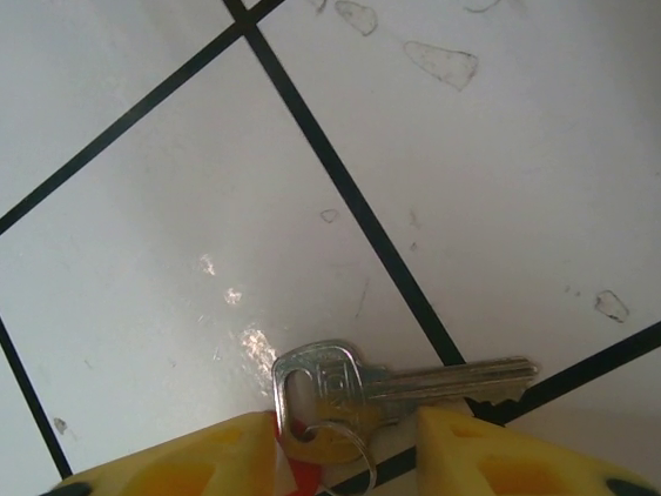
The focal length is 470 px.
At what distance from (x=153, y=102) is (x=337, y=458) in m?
0.092

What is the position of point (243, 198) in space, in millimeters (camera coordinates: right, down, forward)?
(-20, -11, 105)

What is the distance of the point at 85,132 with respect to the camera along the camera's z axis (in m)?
0.118

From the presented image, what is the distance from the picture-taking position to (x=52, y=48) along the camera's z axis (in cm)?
12.2

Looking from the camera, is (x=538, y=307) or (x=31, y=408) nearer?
(x=538, y=307)

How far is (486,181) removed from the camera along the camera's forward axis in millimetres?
91

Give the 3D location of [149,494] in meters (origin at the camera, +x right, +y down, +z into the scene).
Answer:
(-0.027, 0.036, 0.067)

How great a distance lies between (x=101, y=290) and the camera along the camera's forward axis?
11.5 centimetres

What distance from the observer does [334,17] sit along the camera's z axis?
10.1 cm

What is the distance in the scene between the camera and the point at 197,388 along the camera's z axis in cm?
10.7

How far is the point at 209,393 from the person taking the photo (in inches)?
4.19

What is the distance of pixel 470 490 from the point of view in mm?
60

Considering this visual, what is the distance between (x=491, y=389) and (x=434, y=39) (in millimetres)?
70

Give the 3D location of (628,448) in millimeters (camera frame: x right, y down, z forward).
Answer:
(55, 37, 82)

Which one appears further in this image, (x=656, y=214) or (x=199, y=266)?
(x=199, y=266)

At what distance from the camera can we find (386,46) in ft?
0.319

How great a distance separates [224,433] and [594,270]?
7.3 cm

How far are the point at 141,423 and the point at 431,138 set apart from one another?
9.4 centimetres

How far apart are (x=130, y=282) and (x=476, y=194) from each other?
83 millimetres

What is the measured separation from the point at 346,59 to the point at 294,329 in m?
0.059
